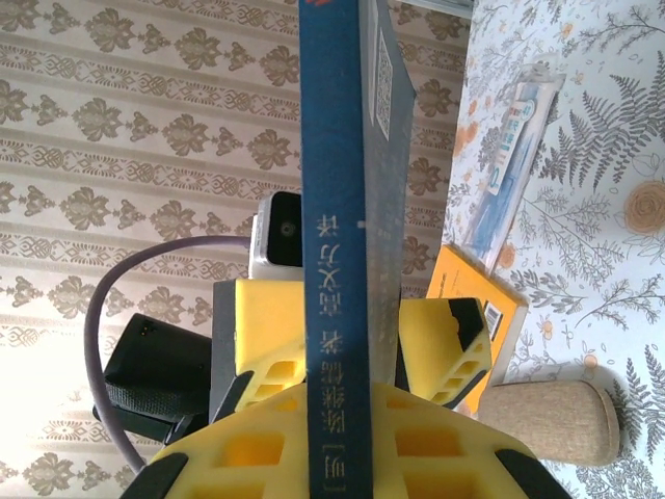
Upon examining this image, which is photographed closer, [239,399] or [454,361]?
[239,399]

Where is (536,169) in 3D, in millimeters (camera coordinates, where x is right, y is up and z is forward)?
(215, 85, 432)

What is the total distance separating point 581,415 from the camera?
11.58 inches

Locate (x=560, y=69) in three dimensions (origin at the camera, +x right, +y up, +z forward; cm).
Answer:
(23.3, 18.6, 41.6)

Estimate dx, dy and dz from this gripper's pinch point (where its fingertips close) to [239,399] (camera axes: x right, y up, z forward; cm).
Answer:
(-3.4, -1.5, 4.4)

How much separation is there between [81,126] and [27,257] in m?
0.220

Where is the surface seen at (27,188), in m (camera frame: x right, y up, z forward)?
(-0.476, 0.094, 0.620)

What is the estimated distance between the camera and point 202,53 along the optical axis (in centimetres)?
65.3

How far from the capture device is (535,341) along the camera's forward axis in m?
0.398

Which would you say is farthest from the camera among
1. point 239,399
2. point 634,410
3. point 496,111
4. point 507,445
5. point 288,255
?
point 496,111

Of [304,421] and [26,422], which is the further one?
[26,422]

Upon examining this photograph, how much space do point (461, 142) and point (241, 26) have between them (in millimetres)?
405

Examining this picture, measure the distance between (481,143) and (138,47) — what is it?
21.61 inches

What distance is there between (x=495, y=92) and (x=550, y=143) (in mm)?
162

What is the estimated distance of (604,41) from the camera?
36.1 centimetres

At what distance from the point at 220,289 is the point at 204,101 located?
0.581 m

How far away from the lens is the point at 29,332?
2.059ft

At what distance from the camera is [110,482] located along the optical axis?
65.4 cm

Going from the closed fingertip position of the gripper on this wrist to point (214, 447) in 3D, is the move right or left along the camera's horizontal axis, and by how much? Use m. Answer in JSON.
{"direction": "left", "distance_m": 0.021}

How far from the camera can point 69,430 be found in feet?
2.104

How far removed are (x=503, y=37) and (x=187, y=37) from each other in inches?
18.91

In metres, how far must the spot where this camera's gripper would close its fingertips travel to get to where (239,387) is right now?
0.054

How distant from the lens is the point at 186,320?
0.664m

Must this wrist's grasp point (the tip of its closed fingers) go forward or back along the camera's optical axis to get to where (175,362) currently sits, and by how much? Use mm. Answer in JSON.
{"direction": "forward", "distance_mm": 147}

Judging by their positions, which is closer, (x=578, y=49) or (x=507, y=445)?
(x=507, y=445)

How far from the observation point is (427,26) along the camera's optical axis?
2.346 feet

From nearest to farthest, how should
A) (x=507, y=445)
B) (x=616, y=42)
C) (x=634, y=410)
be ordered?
(x=507, y=445)
(x=634, y=410)
(x=616, y=42)
